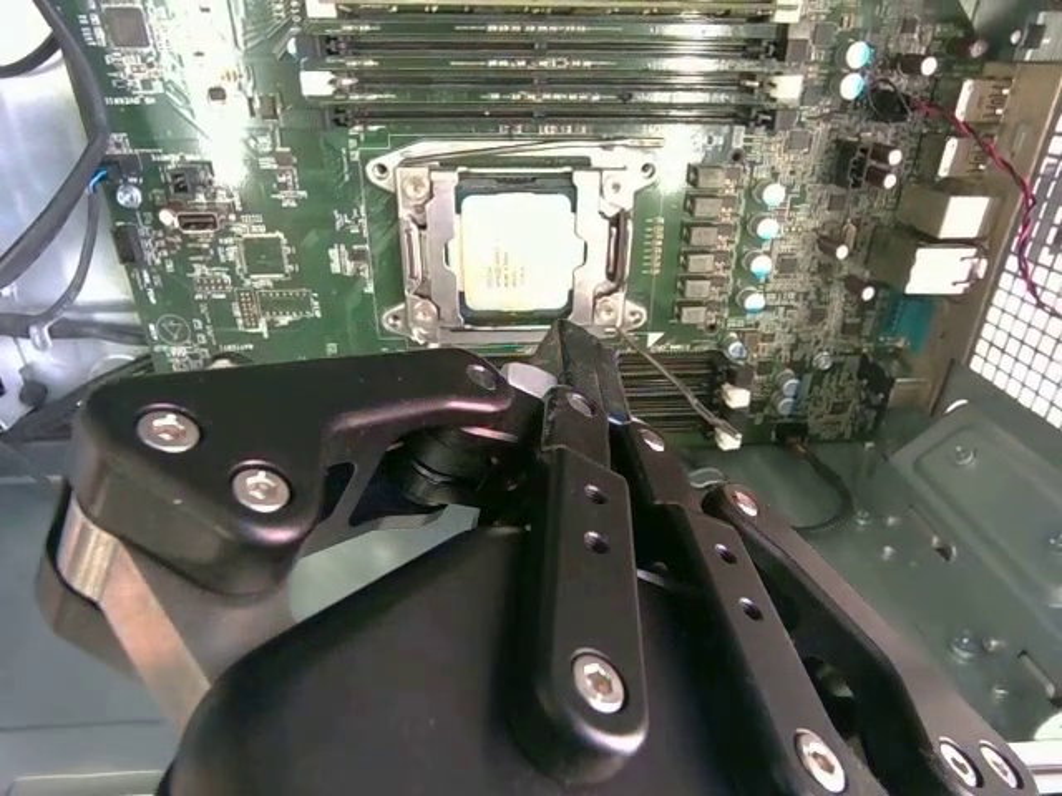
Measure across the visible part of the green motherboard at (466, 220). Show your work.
Real size ~ 29.0 cm
Edge pixels: (113, 220), (893, 220)
Size in pixels = 893 - 113 = 780 px
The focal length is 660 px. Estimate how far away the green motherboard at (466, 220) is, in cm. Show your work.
Depth = focal length * real size / size in pixels = 660 * 29.0 / 780 = 24.5 cm
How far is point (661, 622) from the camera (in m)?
0.09
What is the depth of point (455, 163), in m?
0.23
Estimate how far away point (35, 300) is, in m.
0.26
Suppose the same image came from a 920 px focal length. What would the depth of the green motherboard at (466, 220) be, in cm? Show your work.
Depth = focal length * real size / size in pixels = 920 * 29.0 / 780 = 34.2 cm
